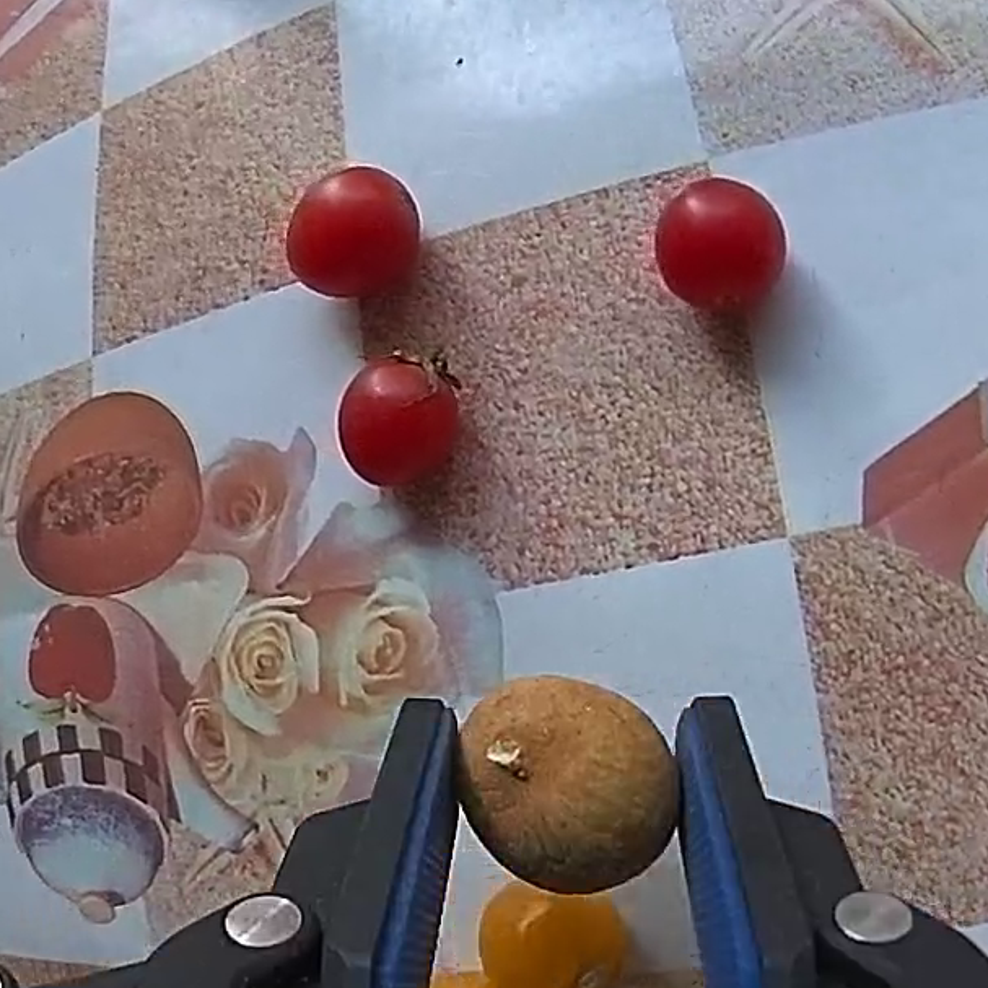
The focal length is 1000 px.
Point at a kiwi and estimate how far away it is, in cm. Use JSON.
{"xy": [563, 767], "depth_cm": 10.9}
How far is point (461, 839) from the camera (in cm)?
15.5
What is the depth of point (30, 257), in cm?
20.9
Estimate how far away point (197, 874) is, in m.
0.170
